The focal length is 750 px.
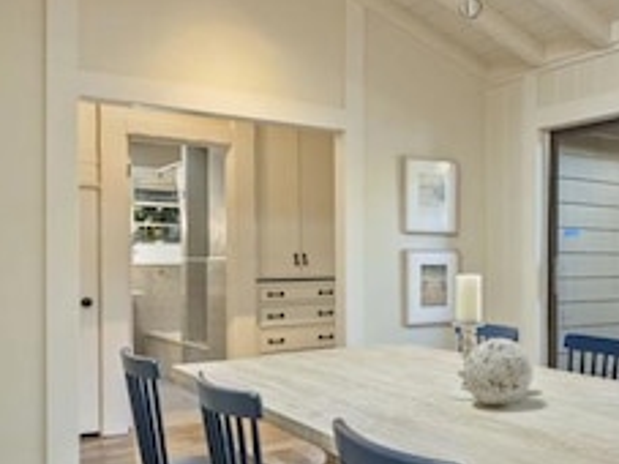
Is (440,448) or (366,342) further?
(366,342)

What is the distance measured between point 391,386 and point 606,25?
2.87 meters

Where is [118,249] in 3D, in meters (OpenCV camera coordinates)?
(-1.19, 0.13, 5.39)

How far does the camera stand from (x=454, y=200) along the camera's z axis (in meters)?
5.26

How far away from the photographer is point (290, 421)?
2.10 m

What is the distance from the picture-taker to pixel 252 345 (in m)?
6.01

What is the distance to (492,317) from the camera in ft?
17.2

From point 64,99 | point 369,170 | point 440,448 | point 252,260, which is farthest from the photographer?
point 252,260

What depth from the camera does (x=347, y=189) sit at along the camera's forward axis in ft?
16.2

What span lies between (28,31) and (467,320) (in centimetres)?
283

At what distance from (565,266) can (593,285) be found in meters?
0.25

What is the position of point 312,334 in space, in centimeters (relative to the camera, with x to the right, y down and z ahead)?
(7, 84, 622)

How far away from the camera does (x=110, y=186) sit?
5395 millimetres

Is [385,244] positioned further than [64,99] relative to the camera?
Yes

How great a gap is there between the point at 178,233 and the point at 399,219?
3.11 metres

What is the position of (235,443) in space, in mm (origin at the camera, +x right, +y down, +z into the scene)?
(-171, 549, 2014)

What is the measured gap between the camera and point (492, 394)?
214 cm

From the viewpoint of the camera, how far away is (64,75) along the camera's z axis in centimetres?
422

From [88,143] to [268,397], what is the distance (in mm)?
3350

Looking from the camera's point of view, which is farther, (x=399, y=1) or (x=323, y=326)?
(x=323, y=326)

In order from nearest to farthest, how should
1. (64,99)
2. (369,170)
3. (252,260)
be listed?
(64,99), (369,170), (252,260)

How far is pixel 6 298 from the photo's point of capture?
13.4 ft

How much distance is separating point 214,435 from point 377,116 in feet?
11.0
